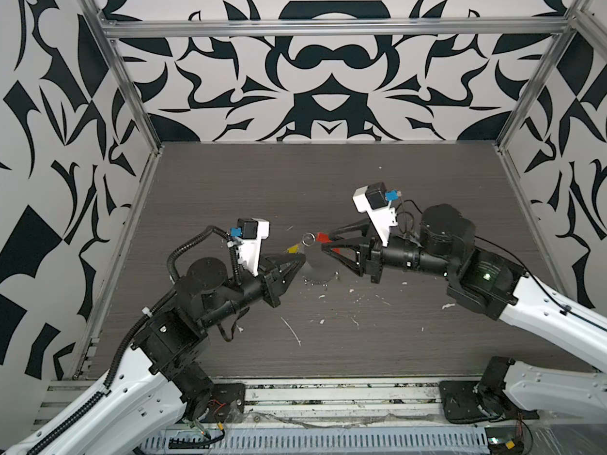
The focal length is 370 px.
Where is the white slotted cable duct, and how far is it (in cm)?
(407, 440), 71.4 cm
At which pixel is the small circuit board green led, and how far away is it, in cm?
(506, 445), 70.9 cm
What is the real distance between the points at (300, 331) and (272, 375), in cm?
10.9
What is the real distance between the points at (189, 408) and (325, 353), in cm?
30.0
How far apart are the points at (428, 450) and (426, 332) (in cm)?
22.3
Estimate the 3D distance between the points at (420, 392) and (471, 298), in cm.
39.0
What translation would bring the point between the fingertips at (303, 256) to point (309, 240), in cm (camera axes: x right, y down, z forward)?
1.1, -2.9, 0.0
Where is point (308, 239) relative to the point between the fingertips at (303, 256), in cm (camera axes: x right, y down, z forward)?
1.0, -3.1, 0.1
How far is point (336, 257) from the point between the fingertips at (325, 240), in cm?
3.7
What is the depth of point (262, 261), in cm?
62.3
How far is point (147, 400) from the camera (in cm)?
60.1
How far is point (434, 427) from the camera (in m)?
0.726
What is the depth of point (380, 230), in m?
0.555
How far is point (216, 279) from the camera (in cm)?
51.6
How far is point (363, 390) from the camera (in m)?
0.772
